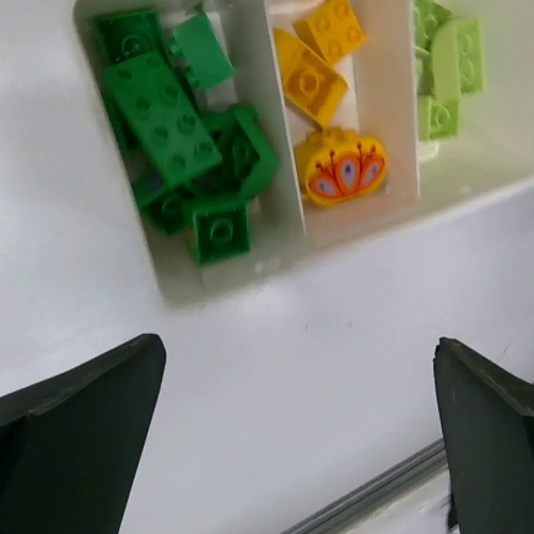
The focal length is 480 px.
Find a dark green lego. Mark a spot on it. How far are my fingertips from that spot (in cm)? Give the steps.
Where the fingertips would meet: at (290, 348), depth ≈ 14.9 cm
Dark green lego: at (161, 117), depth ≈ 23.8 cm
Forward = object depth - fingertip depth = 23.8 - 14.9 = 8.9 cm
Right of the fingertips ≈ -6.8 cm
Down from the fingertips ≈ -10.4 cm
Straight-line distance = sqrt(forward^2 + right^2 + down^2) = sqrt(8.9^2 + (-6.8)^2 + (-10.4)^2) = 15.3 cm
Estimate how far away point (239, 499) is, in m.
0.422
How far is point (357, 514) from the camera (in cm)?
51.3
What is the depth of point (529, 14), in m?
0.291
